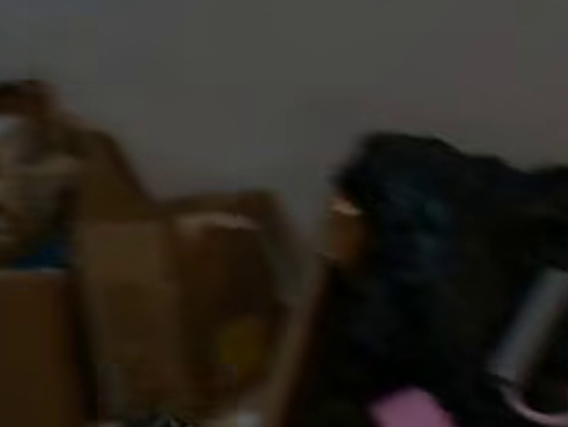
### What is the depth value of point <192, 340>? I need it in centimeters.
approx. 86.8 cm

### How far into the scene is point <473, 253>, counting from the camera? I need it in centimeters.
approx. 68.0 cm

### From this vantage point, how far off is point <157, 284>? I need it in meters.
approx. 0.857 m

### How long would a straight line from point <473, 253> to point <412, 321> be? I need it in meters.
approx. 0.071 m

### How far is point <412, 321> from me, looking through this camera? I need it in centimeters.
approx. 69.3 cm

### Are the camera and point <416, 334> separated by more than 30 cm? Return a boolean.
true

